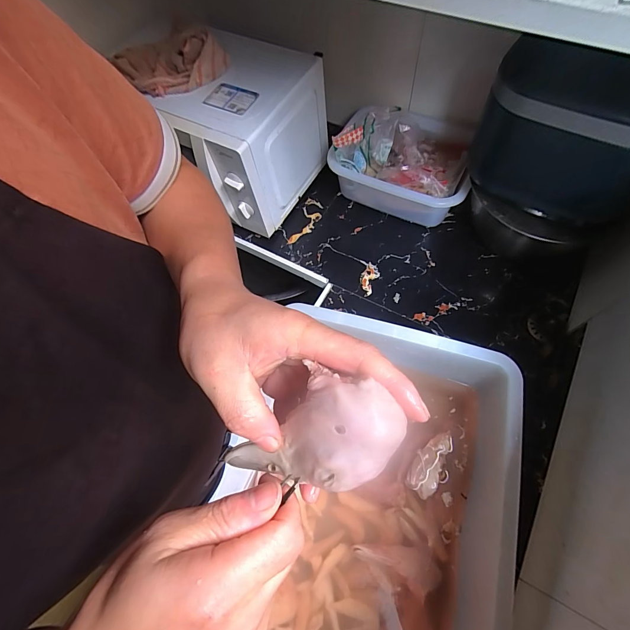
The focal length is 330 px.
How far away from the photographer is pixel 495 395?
0.504m

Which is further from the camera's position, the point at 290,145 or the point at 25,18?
the point at 290,145

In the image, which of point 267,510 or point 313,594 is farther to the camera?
point 313,594

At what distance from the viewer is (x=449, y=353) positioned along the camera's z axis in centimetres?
48.1

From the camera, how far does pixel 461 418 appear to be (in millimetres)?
512

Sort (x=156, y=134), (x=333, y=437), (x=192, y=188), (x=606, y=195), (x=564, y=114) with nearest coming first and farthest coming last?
1. (x=333, y=437)
2. (x=156, y=134)
3. (x=192, y=188)
4. (x=564, y=114)
5. (x=606, y=195)

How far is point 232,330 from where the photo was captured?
184 mm

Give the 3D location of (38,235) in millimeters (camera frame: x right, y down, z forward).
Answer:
(-149, -43, 190)

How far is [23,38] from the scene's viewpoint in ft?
0.635

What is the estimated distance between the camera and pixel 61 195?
0.670 feet

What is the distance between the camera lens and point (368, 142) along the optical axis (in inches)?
26.15

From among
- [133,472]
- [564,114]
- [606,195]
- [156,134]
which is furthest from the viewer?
[606,195]

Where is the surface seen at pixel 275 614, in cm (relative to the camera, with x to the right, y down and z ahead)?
(-5.3, 41.3, 44.7)

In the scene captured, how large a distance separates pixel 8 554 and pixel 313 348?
0.663ft

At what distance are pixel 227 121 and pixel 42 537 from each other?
1.965ft

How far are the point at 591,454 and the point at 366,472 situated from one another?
1.317 feet

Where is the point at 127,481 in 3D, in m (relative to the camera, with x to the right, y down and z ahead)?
(-0.136, 0.122, 0.246)

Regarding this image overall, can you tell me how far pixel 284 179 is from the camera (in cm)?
70.4

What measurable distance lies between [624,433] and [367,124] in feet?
2.031

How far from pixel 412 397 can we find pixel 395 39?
69.7 centimetres

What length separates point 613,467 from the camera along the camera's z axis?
0.337m

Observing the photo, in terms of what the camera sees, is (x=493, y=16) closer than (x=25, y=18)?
No

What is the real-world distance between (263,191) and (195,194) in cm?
36.6
